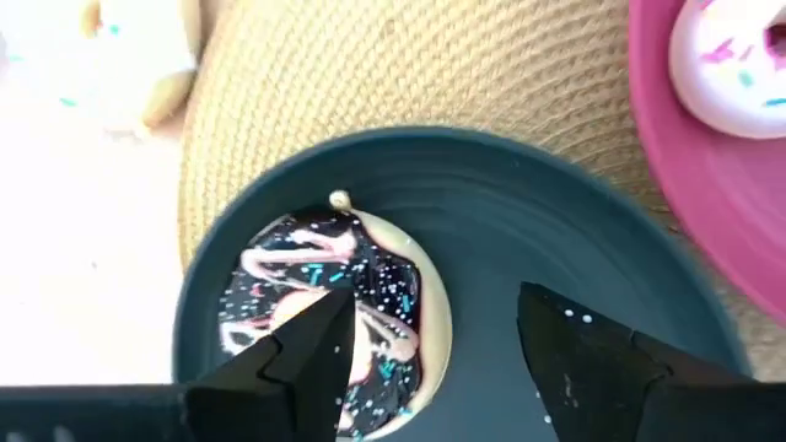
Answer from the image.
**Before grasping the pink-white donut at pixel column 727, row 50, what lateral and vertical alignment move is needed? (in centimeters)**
8.6 cm to the right and 6.4 cm up

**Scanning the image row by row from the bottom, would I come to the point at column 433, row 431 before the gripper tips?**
yes

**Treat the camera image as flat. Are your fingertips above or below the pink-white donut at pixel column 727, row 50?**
below

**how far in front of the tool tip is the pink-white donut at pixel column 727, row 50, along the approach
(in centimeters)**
approximately 2.9 cm

